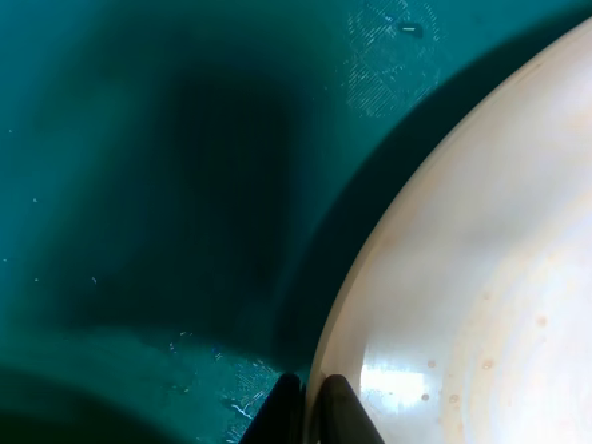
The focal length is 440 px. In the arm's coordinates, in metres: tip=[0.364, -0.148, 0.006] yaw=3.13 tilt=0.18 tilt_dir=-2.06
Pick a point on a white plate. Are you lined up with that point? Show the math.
White plate: at (551, 268)
Going straight down, the gripper lands at: (305, 373)
Error right in the picture ≈ 0.056 m
Error up in the picture ≈ 0.026 m
Picture right, in the arm's axes = (cos(yaw), sin(yaw)) = (cos(3.13), sin(3.13)) = (-1.000, 0.012)
Picture up, in the arm's axes = (-sin(yaw), cos(yaw)) = (-0.012, -1.000)
Move = error right * picture right + error up * picture up = 0.056 * (-1.000, 0.012) + 0.026 * (-0.012, -1.000) = (-0.056, -0.025) m
New position = tip + move = (0.364, -0.148) + (-0.056, -0.025) = (0.308, -0.173) m
Distance to move = sqrt((-0.056)^2 + (-0.025)^2) = 0.061 m
Lined up (within 0.02 m)? 0.061 >= 0.02, so no
